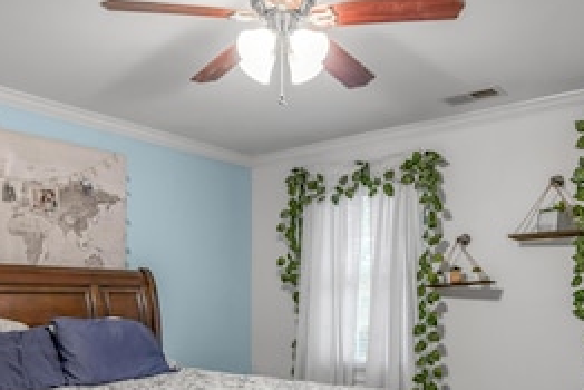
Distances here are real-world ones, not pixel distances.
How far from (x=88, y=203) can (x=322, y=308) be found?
194 centimetres

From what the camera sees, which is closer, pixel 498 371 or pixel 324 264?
pixel 498 371

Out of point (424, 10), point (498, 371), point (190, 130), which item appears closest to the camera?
point (424, 10)

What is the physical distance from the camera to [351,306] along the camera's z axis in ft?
15.2

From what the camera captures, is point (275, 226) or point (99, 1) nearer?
point (99, 1)

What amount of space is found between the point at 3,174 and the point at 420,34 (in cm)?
250

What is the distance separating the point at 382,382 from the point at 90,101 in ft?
9.13

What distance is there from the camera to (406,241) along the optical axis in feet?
14.5

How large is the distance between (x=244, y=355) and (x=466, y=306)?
6.75ft

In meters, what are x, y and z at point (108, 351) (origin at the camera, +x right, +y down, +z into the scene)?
(-1.06, 0.90, 3.36)

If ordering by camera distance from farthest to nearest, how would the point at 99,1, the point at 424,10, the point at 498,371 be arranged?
the point at 498,371
the point at 99,1
the point at 424,10

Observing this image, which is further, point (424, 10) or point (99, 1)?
point (99, 1)

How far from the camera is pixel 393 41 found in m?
3.16

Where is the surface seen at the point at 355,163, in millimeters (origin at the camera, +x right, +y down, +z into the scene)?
(487, -208, 4859)

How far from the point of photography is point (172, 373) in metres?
3.59

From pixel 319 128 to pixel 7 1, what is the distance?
2411 millimetres

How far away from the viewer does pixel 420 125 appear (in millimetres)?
4542

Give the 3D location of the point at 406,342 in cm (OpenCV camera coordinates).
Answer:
(82, 107, 428)

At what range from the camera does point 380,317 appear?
14.6 feet

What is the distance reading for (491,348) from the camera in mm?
3990

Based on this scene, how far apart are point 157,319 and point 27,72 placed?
5.78ft

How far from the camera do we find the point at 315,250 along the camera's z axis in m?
4.89

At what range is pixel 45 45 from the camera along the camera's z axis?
3.15 m
